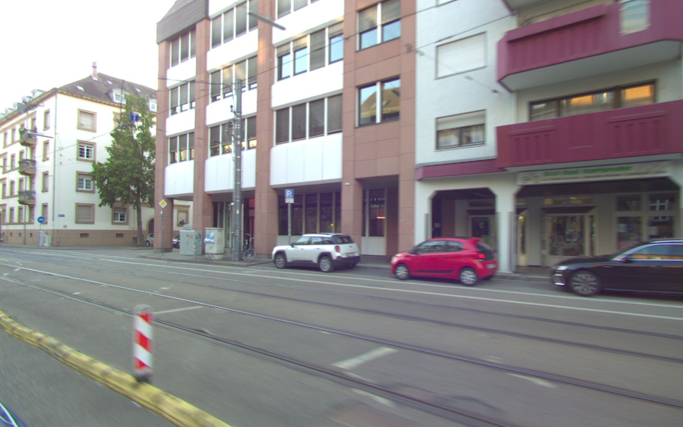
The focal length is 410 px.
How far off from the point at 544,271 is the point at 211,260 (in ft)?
51.4

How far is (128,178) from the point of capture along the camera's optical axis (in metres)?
38.0

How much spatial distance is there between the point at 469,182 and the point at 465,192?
1.80 feet

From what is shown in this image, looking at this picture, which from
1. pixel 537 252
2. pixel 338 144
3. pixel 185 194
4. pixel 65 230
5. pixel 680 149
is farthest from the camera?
pixel 65 230

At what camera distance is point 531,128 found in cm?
1237

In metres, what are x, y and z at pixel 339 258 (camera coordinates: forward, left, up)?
(15.78, 0.08, -1.71)

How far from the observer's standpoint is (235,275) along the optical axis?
596 inches

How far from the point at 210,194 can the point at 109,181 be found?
18.1 meters

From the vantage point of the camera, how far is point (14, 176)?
48952 millimetres

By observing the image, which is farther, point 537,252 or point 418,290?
point 537,252

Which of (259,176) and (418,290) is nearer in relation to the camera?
(418,290)

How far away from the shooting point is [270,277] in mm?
14833

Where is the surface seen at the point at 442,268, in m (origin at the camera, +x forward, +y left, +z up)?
(12.90, -3.19, -1.70)

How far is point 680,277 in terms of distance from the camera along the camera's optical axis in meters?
9.28

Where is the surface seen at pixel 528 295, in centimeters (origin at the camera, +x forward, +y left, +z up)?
(1077, -494, -212)

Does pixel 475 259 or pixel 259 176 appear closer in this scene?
pixel 475 259

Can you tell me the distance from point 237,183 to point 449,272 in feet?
39.8

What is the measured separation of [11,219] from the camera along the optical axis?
4948 cm

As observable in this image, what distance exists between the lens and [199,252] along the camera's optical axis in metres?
24.7

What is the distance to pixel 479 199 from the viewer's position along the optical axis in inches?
726

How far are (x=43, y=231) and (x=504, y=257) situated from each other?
45814 millimetres

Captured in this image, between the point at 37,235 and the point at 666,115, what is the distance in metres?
51.9

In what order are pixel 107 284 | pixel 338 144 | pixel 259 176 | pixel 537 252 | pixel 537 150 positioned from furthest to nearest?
pixel 259 176, pixel 338 144, pixel 537 252, pixel 537 150, pixel 107 284
